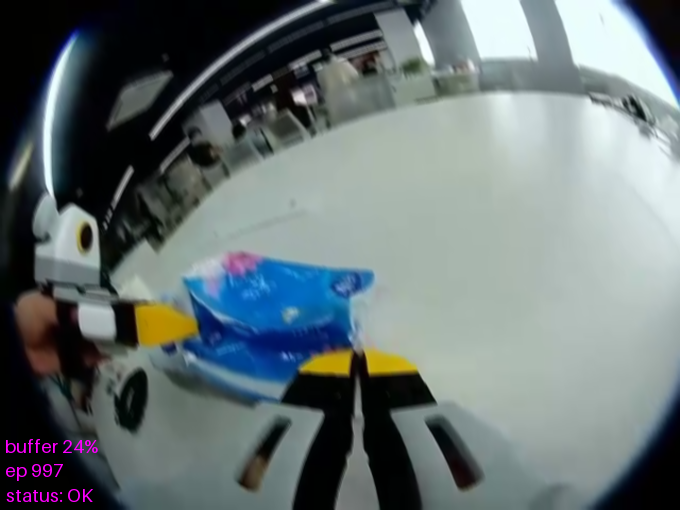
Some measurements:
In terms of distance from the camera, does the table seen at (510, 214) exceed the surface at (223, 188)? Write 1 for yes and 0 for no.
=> 0
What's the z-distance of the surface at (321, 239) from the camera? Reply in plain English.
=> Measured from the camera, the surface at (321, 239) is 237 millimeters away.
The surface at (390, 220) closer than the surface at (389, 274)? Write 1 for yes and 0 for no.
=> 0
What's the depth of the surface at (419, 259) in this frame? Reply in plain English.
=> The surface at (419, 259) has a depth from the camera of 167 millimeters.
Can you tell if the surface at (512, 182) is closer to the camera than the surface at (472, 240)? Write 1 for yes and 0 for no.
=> 0
